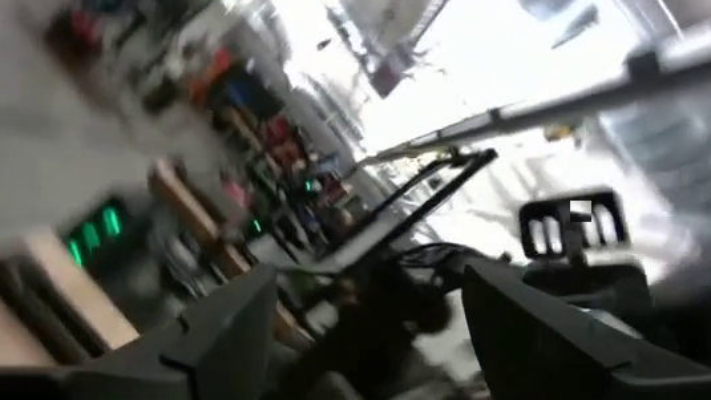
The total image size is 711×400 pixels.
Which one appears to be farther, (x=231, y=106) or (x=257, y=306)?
(x=231, y=106)

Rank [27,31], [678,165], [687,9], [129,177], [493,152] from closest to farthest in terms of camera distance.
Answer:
[493,152], [687,9], [678,165], [129,177], [27,31]

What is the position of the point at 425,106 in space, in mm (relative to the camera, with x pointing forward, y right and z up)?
(4930, 792, 1052)

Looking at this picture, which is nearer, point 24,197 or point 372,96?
point 24,197

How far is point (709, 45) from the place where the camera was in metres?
1.40

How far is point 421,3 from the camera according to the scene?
155.61 inches

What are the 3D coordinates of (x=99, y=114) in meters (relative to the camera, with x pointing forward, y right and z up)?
(3.990, -2.442, 0.810)

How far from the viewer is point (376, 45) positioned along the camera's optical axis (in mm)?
5024

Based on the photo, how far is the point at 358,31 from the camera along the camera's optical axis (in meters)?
5.04

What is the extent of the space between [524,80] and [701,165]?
120.8 centimetres

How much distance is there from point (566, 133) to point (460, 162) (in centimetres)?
183.1

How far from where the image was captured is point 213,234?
1.55 m

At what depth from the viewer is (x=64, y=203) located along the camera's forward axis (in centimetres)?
243.8

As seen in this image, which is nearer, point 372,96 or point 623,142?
point 623,142

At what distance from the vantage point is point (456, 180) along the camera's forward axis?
1805mm

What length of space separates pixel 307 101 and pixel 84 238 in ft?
12.08

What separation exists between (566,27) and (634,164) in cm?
123.4

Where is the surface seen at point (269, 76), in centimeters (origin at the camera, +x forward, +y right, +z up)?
(509.6, -102.9, 146.5)

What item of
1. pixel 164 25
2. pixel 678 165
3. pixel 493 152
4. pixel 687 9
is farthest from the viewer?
pixel 164 25

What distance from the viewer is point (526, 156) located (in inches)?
165.98

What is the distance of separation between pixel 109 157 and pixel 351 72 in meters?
2.83

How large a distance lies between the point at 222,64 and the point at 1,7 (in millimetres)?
2076

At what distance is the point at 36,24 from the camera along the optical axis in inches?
169.38
